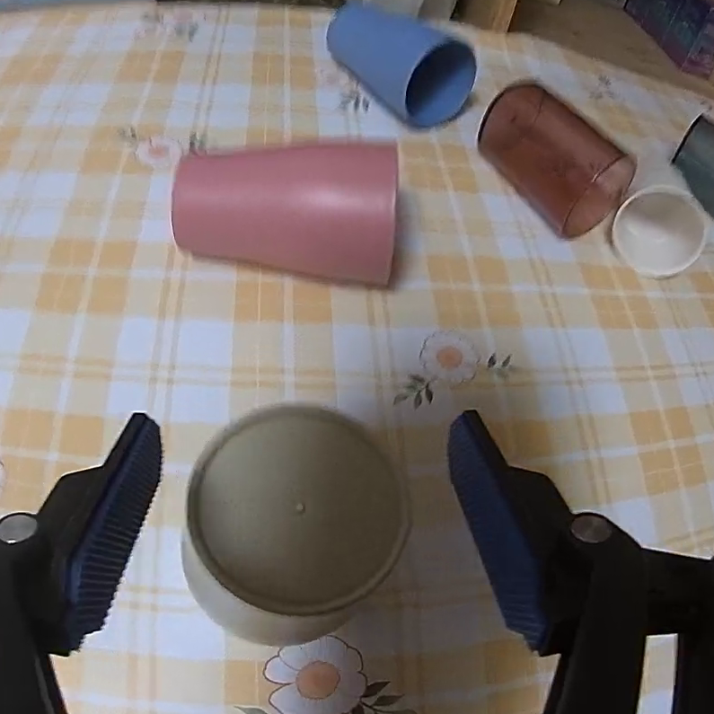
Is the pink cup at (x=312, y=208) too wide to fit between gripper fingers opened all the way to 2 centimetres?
yes
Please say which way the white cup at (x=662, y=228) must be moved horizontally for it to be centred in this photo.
left
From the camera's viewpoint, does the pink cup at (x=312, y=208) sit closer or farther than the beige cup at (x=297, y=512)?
farther
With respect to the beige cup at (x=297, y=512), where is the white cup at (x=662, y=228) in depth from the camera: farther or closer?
farther
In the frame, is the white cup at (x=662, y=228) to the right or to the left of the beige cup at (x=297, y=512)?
right
